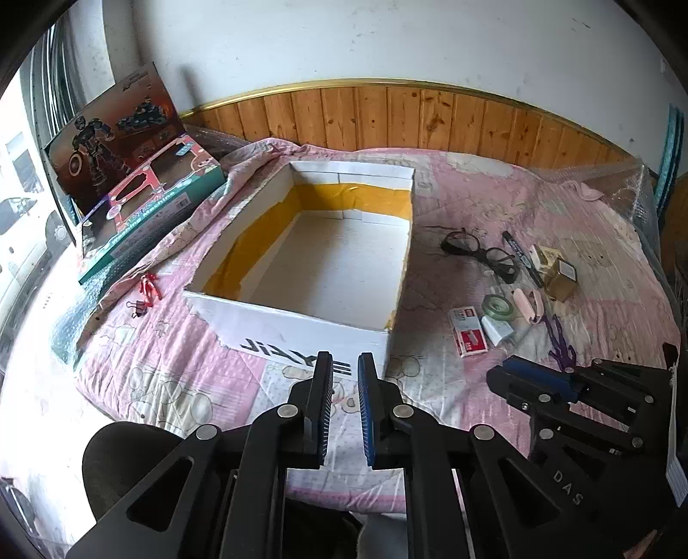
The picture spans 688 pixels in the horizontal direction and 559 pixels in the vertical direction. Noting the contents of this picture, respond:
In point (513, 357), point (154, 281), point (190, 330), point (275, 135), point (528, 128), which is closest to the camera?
point (513, 357)

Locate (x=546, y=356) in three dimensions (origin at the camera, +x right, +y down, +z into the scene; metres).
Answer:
(0.291, 0.094, 0.288)

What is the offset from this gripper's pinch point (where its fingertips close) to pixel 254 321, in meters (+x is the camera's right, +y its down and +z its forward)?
(-0.088, -0.005, 0.122)

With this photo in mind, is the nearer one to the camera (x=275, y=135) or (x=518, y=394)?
(x=518, y=394)

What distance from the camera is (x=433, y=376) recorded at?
298mm

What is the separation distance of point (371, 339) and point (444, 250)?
28.5 cm

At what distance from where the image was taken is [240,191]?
61.8 centimetres

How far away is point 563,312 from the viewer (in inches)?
12.91

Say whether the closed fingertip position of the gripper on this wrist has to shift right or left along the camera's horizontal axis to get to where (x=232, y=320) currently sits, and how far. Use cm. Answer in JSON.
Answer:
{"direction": "left", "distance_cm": 11.9}

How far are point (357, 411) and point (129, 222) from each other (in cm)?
65.7

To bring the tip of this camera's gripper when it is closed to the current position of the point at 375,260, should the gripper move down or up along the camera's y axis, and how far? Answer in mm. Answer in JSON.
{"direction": "up", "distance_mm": 84}

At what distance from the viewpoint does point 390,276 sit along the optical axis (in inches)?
15.75

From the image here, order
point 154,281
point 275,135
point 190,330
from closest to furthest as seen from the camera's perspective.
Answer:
point 190,330, point 154,281, point 275,135

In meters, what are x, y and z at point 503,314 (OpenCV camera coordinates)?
(0.217, 0.031, 0.310)

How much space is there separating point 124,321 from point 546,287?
775 mm

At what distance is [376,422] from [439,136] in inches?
31.04

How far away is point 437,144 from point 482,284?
50.6 cm

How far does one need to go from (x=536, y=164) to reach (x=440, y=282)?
2.093ft

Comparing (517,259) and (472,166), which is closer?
(517,259)

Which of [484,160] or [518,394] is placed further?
[484,160]

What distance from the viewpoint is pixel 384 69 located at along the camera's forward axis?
51.2 centimetres

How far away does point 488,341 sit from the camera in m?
0.320

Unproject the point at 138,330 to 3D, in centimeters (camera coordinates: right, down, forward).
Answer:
(-36.9, 7.0, 36.9)

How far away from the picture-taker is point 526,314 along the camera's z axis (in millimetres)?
326

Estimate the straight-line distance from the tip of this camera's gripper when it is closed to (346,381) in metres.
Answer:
0.189

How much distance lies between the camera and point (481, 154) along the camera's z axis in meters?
0.641

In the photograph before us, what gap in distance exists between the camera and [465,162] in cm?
63.5
